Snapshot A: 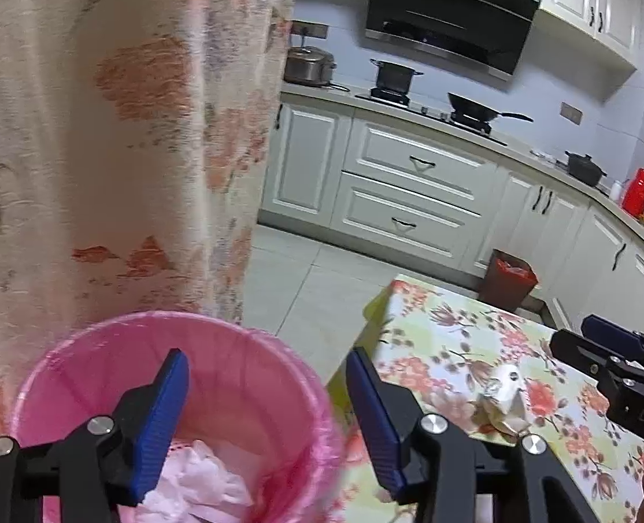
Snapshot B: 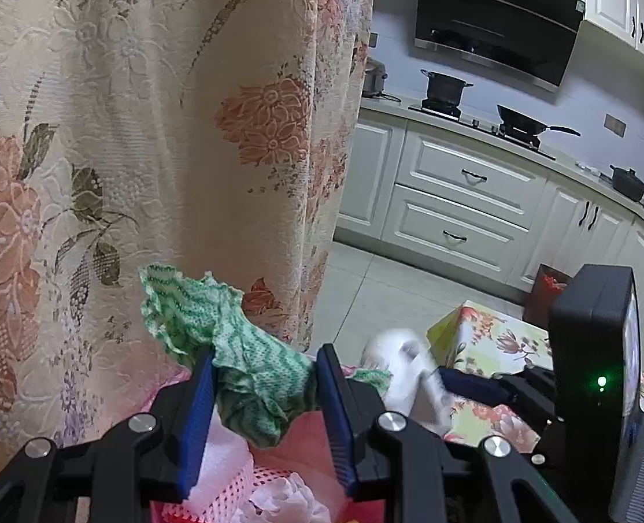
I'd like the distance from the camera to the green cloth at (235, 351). ~121 millimeters
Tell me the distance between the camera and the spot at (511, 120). ~1570 millimeters
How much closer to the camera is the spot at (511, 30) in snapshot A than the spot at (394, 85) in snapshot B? 521 millimeters
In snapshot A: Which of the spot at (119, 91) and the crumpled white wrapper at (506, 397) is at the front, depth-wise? The spot at (119, 91)
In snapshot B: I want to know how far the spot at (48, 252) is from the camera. ~115 millimeters
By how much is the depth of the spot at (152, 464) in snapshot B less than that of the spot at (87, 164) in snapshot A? 148 millimeters
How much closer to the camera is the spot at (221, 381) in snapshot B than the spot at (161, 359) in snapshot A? 199 millimeters
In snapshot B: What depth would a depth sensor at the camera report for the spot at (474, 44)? ~1593 millimeters
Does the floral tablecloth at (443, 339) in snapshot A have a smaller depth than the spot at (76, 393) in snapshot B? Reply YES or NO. NO
